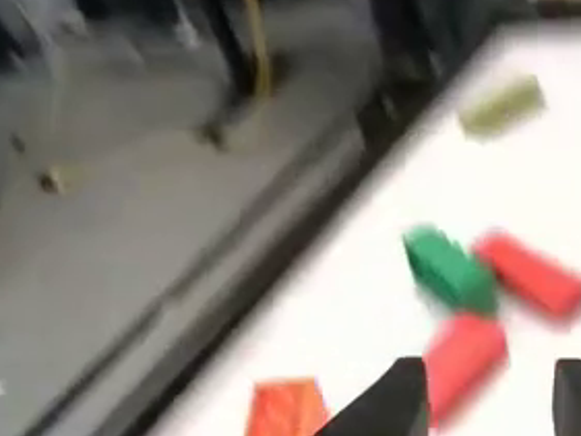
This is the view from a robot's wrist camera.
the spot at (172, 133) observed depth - 139 inches
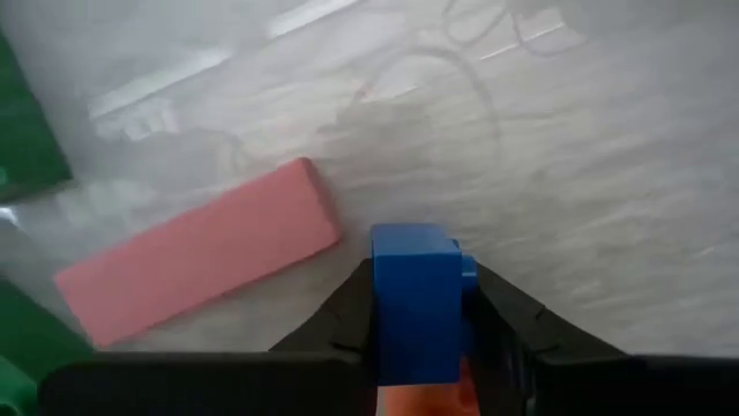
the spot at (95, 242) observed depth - 4 inches
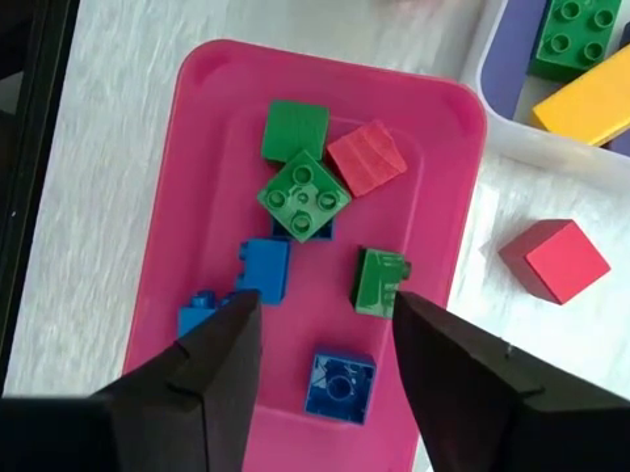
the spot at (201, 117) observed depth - 8 inches
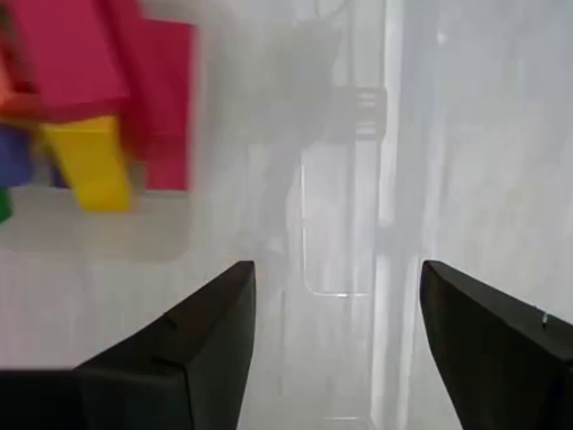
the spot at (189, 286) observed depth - 11 inches
